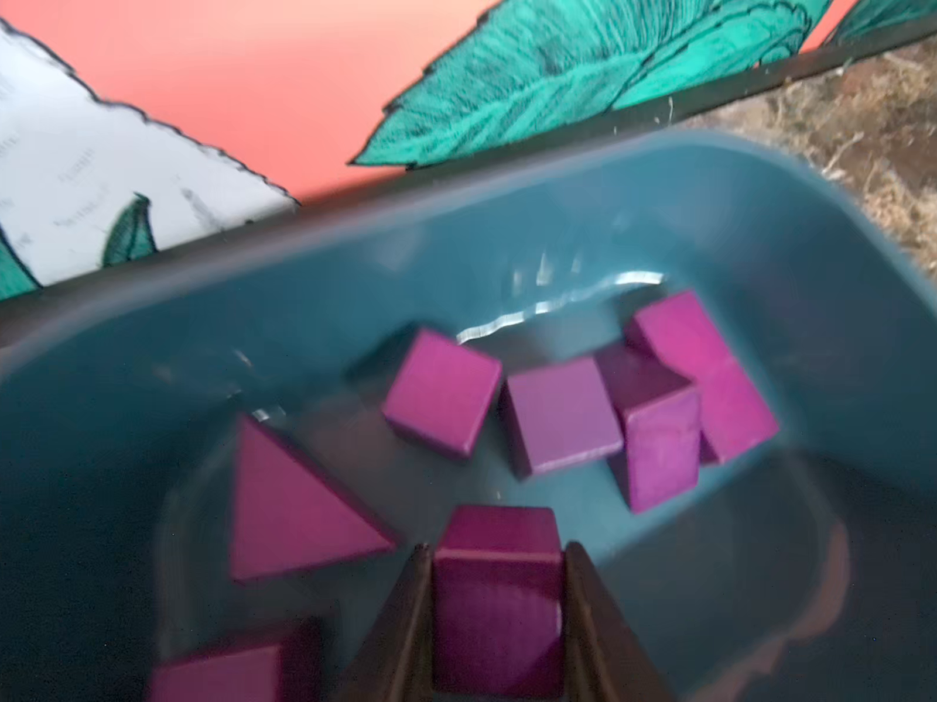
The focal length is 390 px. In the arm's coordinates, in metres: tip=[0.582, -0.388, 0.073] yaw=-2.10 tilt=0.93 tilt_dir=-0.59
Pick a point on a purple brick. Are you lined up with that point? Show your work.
Purple brick: at (497, 606)
Spot straight below the gripper: (498, 562)
Offset right in the image ≈ -0.002 m
Offset up in the image ≈ -0.007 m
Image right, in the arm's axes = (cos(yaw), sin(yaw)) = (cos(-2.10), sin(-2.10)) = (-0.505, -0.863)
Image up, in the arm's axes = (-sin(yaw), cos(yaw)) = (0.863, -0.505)
Move = offset right × image right + offset up × image up = -0.002 × (-0.505, -0.863) + (-0.007) × (0.863, -0.505) = (-0.005, 0.005) m
Goal = tip + move = (0.582, -0.388) + (-0.005, 0.005) = (0.577, -0.383) m
Length of the move = √((-0.005)² + 0.005²) = 0.007 m
Lined up (within 0.02 m)? 0.007 < 0.02, so yes
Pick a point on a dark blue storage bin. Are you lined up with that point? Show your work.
Dark blue storage bin: at (553, 232)
Spot straight below the gripper: (498, 562)
Offset right in the image ≈ 0.019 m
Offset up in the image ≈ 0.094 m
Image right, in the arm's axes = (cos(yaw), sin(yaw)) = (cos(-2.10), sin(-2.10)) = (-0.505, -0.863)
Image up, in the arm's axes = (-sin(yaw), cos(yaw)) = (0.863, -0.505)
Move = offset right × image right + offset up × image up = 0.019 × (-0.505, -0.863) + 0.094 × (0.863, -0.505) = (0.072, -0.064) m
Goal = tip + move = (0.582, -0.388) + (0.072, -0.064) = (0.654, -0.452) m
Length of the move = √(0.072² + (-0.064)²) = 0.096 m
Lined up (within 0.02 m)? 0.096 ≥ 0.02, so no
